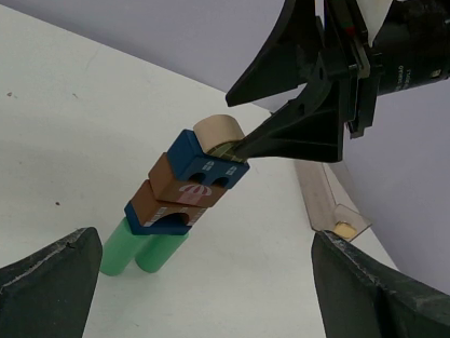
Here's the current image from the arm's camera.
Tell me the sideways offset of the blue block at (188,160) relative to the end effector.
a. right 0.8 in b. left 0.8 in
b.
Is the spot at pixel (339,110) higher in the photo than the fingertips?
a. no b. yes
b.
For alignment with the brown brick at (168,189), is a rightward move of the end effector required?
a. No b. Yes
a.
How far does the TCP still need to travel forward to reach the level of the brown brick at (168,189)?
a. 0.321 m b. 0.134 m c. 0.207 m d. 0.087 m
b.
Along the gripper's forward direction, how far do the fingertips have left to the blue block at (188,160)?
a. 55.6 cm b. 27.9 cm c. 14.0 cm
c.
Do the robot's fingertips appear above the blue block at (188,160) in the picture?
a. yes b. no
b.
